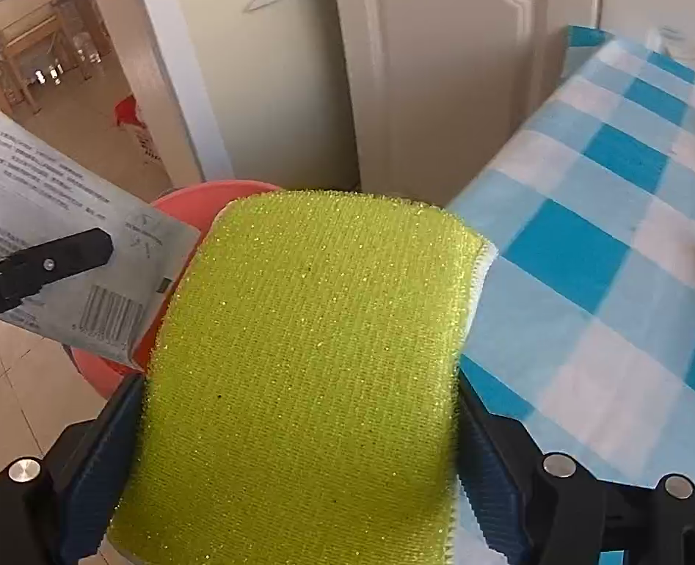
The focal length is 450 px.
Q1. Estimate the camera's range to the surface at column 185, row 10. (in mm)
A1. 533 mm, roughly.

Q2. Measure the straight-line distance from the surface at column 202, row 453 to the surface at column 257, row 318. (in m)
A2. roughly 0.036 m

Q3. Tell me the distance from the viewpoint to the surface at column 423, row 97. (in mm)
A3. Roughly 649 mm.

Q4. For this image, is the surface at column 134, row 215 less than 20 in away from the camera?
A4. yes

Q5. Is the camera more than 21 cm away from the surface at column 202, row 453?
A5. no

